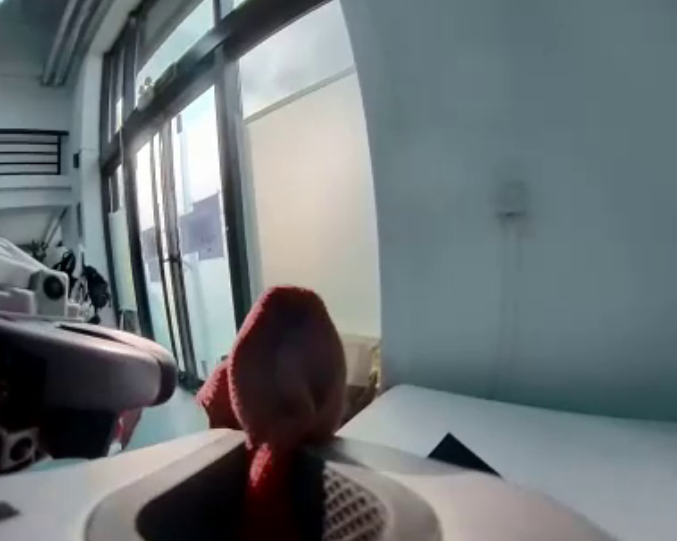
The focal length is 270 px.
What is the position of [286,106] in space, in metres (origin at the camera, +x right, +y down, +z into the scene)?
(-0.229, -0.867, 1.304)

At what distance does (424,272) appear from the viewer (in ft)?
2.507

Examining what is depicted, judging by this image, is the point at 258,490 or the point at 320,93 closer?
the point at 258,490

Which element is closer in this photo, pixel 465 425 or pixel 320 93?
pixel 465 425

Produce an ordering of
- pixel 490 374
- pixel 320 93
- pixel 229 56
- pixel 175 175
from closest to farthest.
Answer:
pixel 490 374
pixel 320 93
pixel 229 56
pixel 175 175

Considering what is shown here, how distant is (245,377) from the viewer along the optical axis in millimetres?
95

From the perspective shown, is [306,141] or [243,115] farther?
[243,115]

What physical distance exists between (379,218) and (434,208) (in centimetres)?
15.5

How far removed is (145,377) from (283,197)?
1.358 metres

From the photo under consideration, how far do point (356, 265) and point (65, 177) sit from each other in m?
4.849

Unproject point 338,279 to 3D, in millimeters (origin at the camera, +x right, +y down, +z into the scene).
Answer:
(2, 41, 1258)

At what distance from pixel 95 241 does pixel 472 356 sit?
3899mm

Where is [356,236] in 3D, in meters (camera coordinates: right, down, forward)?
(0.079, -0.147, 1.201)

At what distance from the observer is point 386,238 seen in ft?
2.617

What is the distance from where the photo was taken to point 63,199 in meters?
2.787

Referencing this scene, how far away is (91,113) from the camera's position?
249.5 cm

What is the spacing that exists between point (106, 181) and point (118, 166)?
1.626 ft

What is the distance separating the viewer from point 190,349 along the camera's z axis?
183.8cm

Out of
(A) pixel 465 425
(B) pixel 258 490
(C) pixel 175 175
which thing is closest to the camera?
(B) pixel 258 490

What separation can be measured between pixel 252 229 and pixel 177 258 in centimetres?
80.4

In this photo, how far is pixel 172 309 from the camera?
6.176ft

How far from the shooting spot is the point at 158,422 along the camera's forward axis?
1.491m

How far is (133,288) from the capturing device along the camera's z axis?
2231 millimetres
